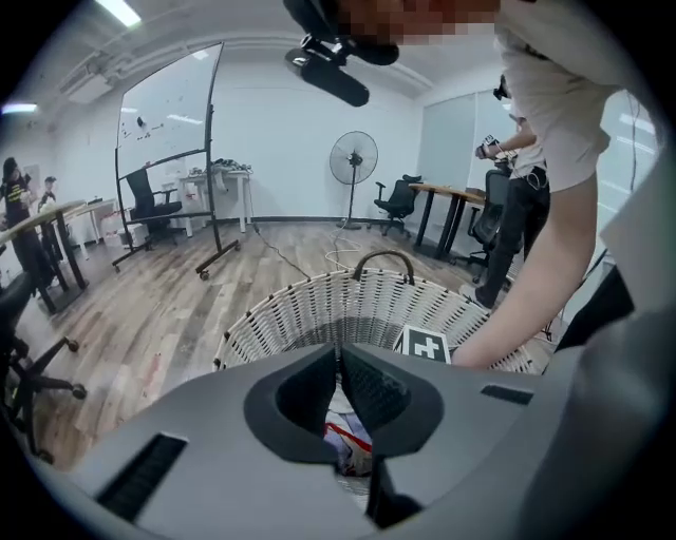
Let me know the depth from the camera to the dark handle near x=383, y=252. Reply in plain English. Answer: The dark handle near x=383, y=252 appears at a camera distance of 30 cm.
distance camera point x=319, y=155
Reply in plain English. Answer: The camera sees point x=319, y=155 at a depth of 214 cm.
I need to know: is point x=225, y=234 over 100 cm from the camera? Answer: yes
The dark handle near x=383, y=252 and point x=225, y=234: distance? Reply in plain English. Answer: The real-world distance between the dark handle near x=383, y=252 and point x=225, y=234 is approximately 205 cm.
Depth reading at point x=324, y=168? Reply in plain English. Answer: The z-distance from the camera to point x=324, y=168 is 226 cm.
